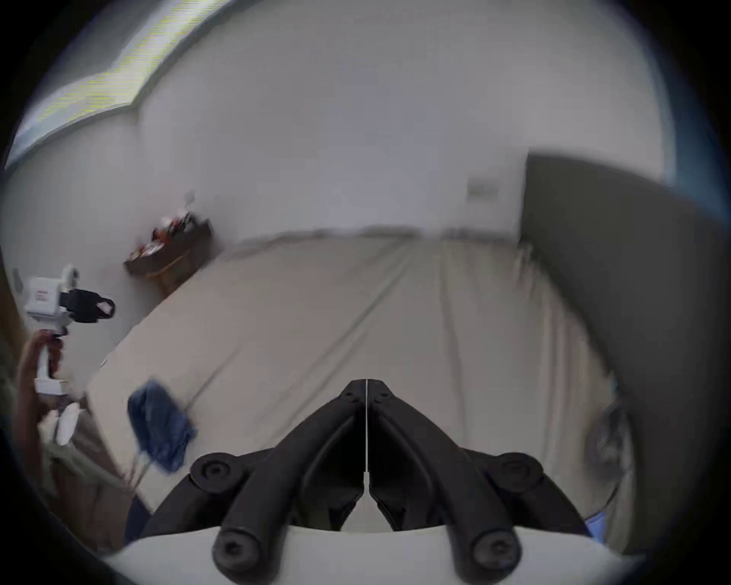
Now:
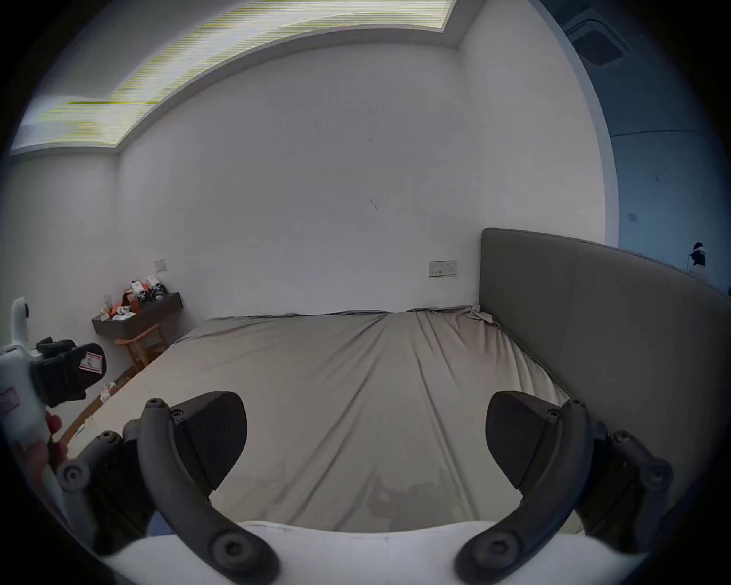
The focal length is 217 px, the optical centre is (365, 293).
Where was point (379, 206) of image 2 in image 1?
[412, 122]
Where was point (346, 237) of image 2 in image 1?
[376, 154]
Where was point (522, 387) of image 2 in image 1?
[552, 330]
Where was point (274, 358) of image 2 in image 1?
[294, 275]
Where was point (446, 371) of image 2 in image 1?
[473, 300]
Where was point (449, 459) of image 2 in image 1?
[459, 397]
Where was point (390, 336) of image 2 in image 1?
[417, 258]
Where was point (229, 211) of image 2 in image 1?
[253, 137]
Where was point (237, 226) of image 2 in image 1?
[261, 150]
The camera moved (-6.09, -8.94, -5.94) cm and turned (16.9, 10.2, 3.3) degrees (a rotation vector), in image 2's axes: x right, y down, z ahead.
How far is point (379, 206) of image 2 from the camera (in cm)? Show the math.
In image 1: (412, 122)
Lens distortion: too large to triangulate
Depth by eye ≈ 116.9 cm
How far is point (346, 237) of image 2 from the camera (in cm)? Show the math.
In image 1: (376, 154)
Lens distortion: too large to triangulate
Depth by eye ≈ 122.9 cm
